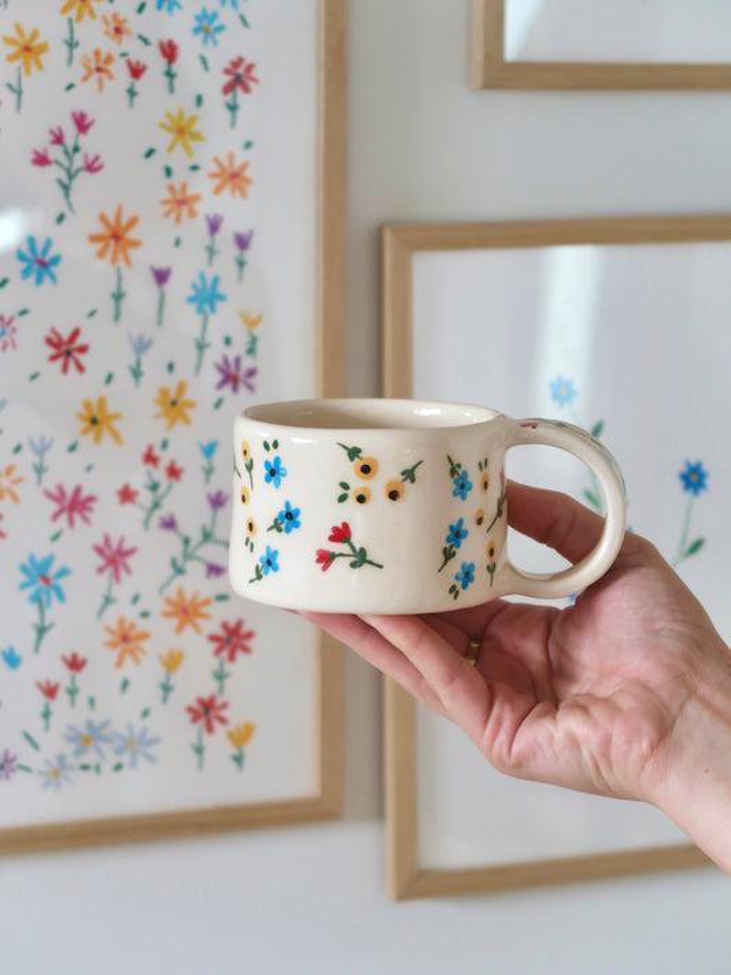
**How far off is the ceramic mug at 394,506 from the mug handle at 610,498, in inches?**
Roughly 3.5 inches in a straight line.

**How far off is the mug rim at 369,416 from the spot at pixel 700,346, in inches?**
Roughly 8.9 inches in a straight line.

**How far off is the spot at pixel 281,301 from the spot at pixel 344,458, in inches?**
Roughly 8.2 inches in a straight line.

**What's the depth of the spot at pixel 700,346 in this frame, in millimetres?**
806 millimetres from the camera.

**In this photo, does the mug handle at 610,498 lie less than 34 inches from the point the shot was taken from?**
yes

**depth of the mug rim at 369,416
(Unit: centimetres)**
About 65.5 centimetres from the camera.

